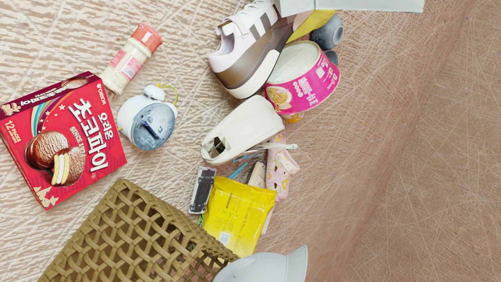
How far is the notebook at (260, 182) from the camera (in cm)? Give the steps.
Opposite edges: (254, 165), (266, 230)
Physical size across the line of sight ≈ 18.4 cm
Apparent size = √((266 − 254)² + (230 − 165)²) = 66 px
Focal length ≈ 360 px
Depth = focal length × physical size ÷ apparent size = 360 × 18.4 ÷ 66 = 100.4 cm
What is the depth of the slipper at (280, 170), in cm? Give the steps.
Opposite edges: (282, 131), (278, 201)
Physical size across the line of sight ≈ 18.6 cm
Apparent size = √((282 − 278)² + (201 − 131)²) = 70 px
Depth = focal length × physical size ÷ apparent size = 360 × 18.6 ÷ 70 = 95.7 cm
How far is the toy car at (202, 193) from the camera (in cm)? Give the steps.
Opposite edges: (208, 167), (195, 214)
Physical size across the line of sight ≈ 10.8 cm
Apparent size = √((208 − 195)² + (214 − 167)²) = 49 px
Depth = focal length × physical size ÷ apparent size = 360 × 10.8 ÷ 49 = 79.3 cm
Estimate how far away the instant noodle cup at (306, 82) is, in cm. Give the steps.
Opposite edges: (270, 103), (325, 53)
Physical size across the line of sight ≈ 16.0 cm
Apparent size = √((325 − 270)² + (103 − 53)²) = 74 px
Depth = focal length × physical size ÷ apparent size = 360 × 16.0 ÷ 74 = 77.8 cm
